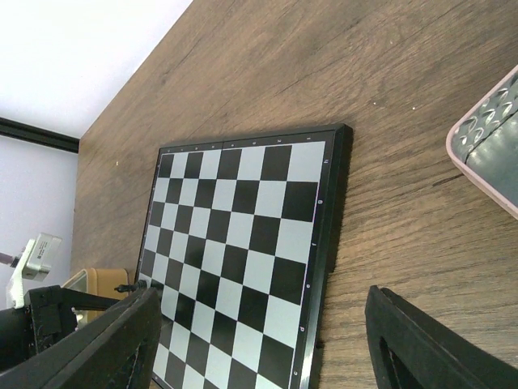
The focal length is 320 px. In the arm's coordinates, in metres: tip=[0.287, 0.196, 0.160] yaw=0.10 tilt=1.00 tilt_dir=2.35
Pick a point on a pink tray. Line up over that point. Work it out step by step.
Pink tray: pixel (494, 146)
Spot straight below the gripper: (424, 296)
Gap right in the image: about 0.050 m
Gap up in the image: about 0.084 m
Image right, in the arm's axes = (cos(yaw), sin(yaw)) = (cos(0.10), sin(0.10)) = (0.995, 0.100)
Image up, in the arm's axes = (-sin(yaw), cos(yaw)) = (-0.100, 0.995)
Move = gap right * image right + gap up * image up = 0.050 * (0.995, 0.100) + 0.084 * (-0.100, 0.995) = (0.041, 0.089) m
Goal = tip + move = (0.287, 0.196) + (0.041, 0.089) = (0.328, 0.285) m
Distance to move = sqrt(0.041^2 + 0.089^2) = 0.098 m
Lined up before the move (within 0.02 m)? 0.098 >= 0.02, so no
